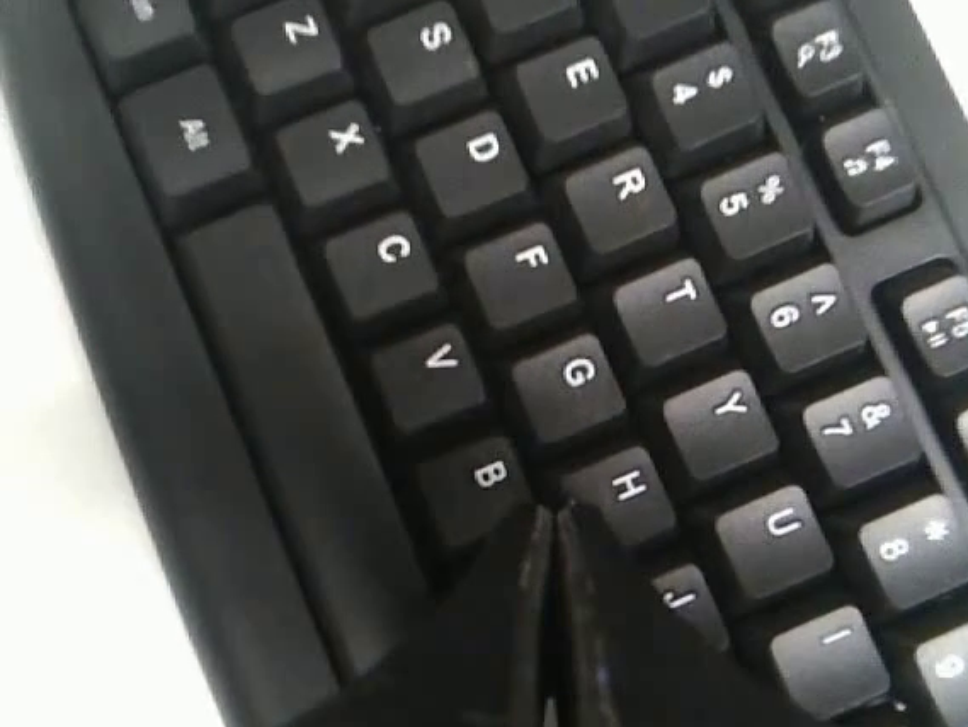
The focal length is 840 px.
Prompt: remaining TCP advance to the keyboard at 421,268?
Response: 1.0 in

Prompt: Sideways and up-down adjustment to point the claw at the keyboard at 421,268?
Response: left by 0.8 in; up by 1.7 in

